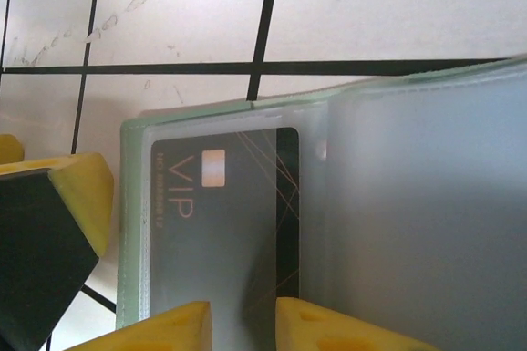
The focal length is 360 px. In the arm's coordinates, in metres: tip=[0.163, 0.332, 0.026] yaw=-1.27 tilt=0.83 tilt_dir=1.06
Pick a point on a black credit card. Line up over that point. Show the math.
Black credit card: pixel (218, 227)
Where the gripper would land: (270, 308)
Gap right in the image ≈ -0.017 m
Gap up in the image ≈ 0.024 m
Image right, in the arm's axes = (cos(yaw), sin(yaw)) = (cos(-1.27), sin(-1.27)) = (0.296, -0.955)
Image up, in the arm's axes = (-sin(yaw), cos(yaw)) = (0.955, 0.296)
Move = gap right × image right + gap up × image up = -0.017 × (0.296, -0.955) + 0.024 × (0.955, 0.296) = (0.018, 0.023) m
Target = tip + move = (0.163, 0.332) + (0.018, 0.023) = (0.181, 0.355) m
Distance to move = √(0.018² + 0.023²) = 0.029 m
Already lined up (within 0.02 m)? 0.029 ≥ 0.02, so no
